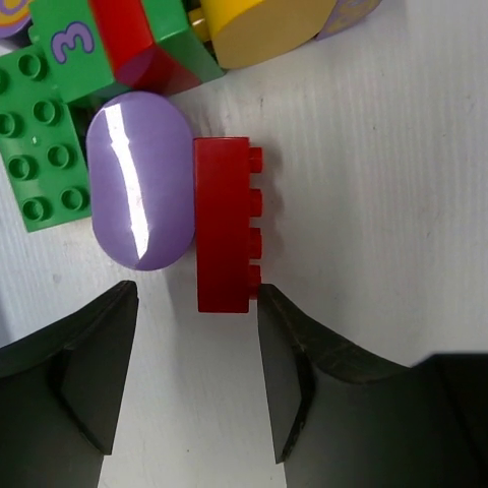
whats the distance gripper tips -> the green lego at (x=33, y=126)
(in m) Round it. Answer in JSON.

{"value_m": 0.09}

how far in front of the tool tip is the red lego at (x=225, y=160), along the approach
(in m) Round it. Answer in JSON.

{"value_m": 0.03}

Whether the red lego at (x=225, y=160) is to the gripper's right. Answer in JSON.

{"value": true}

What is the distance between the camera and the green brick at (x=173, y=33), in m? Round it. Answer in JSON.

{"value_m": 0.10}

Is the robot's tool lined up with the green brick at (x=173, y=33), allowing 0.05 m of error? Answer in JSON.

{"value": false}

